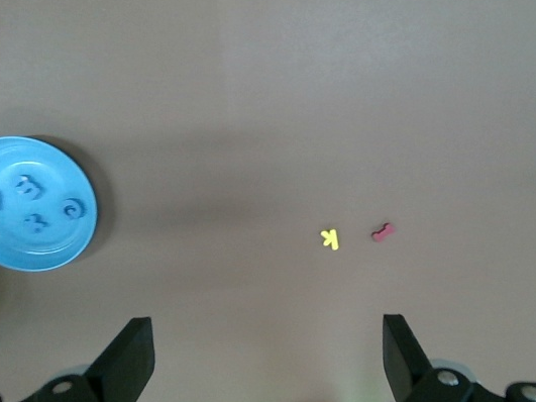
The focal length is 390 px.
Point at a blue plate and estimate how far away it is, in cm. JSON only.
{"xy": [32, 201], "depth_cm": 56.2}
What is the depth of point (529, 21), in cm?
53.3
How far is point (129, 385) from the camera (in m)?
0.126
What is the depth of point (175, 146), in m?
0.558
